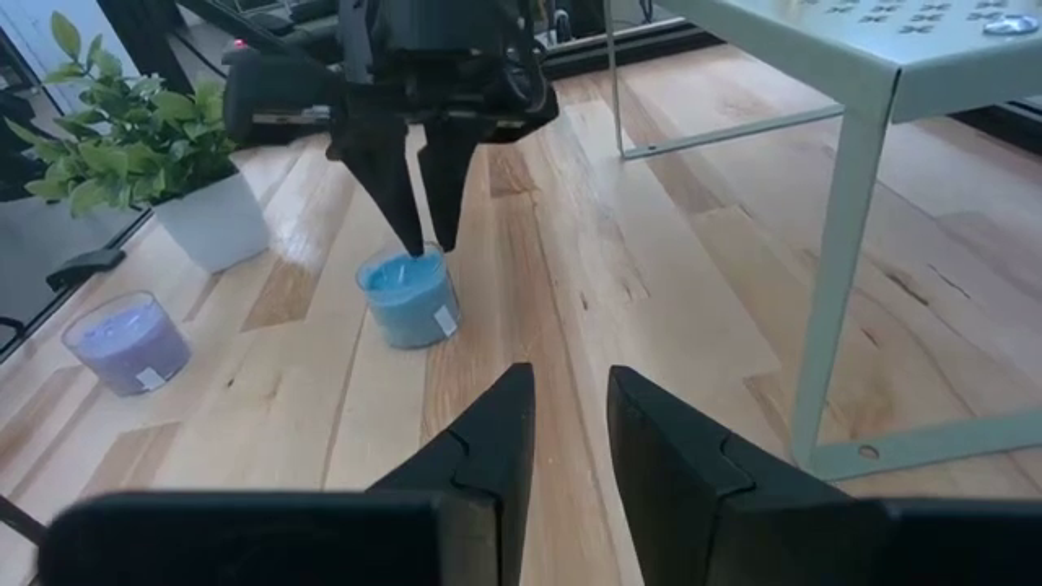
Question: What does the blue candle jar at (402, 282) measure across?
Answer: 4.5 cm

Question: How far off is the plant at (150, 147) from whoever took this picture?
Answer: 35.1 cm

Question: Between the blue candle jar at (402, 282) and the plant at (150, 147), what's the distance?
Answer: 21.4 cm

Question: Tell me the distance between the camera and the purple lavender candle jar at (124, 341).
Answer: 31.2 cm

